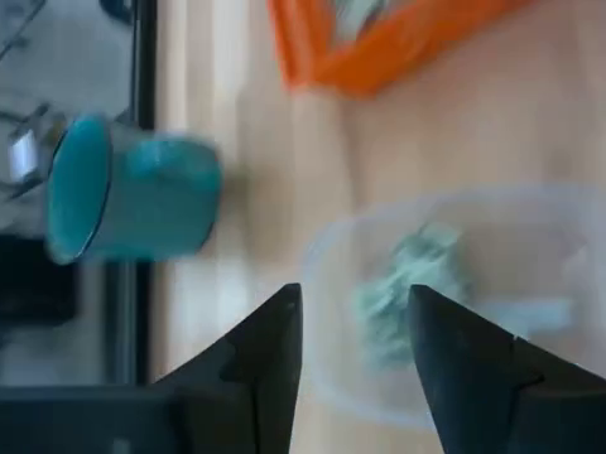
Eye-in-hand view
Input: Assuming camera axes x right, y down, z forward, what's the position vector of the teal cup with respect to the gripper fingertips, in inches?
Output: [-5.3, -2.0, 6.6]
